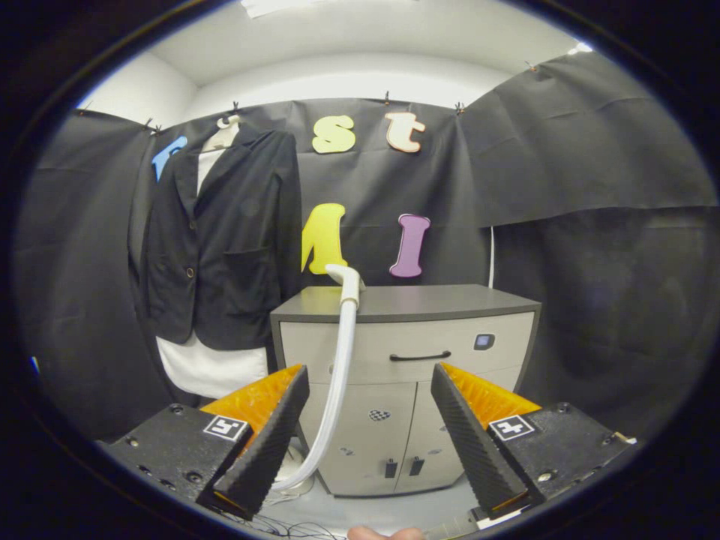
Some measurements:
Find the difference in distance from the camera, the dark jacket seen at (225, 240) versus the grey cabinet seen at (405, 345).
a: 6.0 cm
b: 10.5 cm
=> a
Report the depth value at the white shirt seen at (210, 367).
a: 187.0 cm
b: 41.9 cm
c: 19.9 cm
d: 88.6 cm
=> b
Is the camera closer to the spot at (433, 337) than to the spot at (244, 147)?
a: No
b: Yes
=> b
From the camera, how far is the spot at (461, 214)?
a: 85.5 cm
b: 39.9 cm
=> a
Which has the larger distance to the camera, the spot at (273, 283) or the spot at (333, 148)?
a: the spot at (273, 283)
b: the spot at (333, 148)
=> b
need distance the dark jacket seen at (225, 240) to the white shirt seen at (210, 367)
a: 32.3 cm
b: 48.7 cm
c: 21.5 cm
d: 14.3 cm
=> a
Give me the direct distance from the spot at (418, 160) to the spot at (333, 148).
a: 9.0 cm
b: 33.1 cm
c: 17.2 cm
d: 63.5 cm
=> b
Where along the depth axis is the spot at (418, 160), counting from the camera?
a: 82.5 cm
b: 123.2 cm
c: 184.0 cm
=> a
